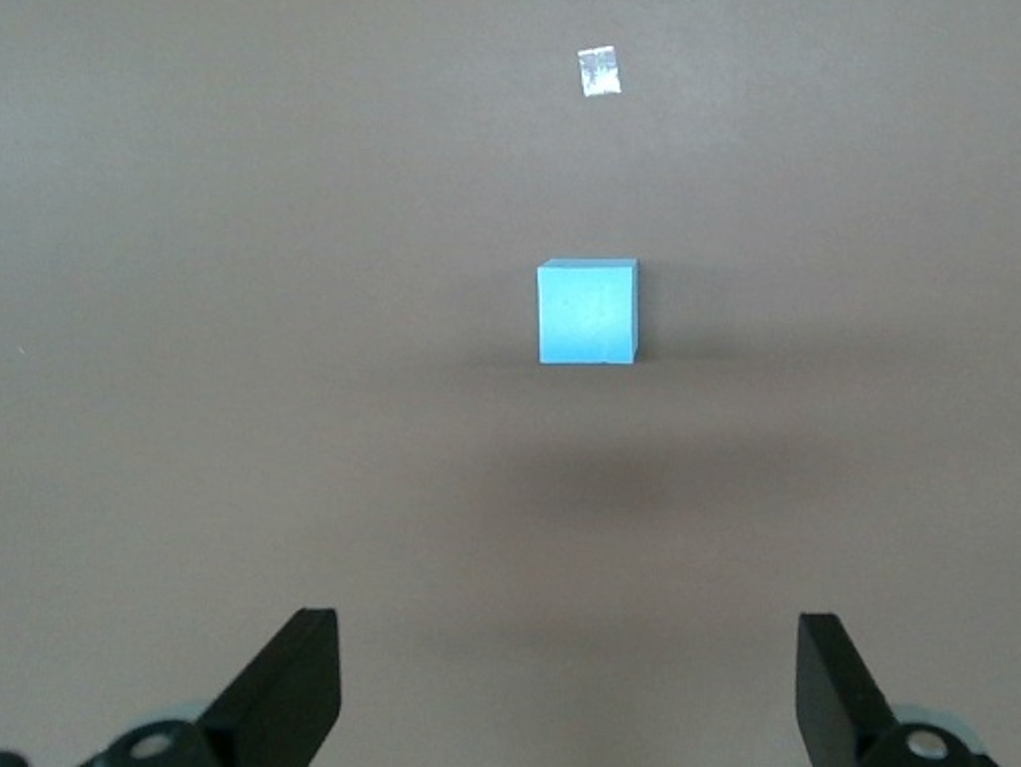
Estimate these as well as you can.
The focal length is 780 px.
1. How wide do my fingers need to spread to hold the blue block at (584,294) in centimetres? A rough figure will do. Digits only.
6
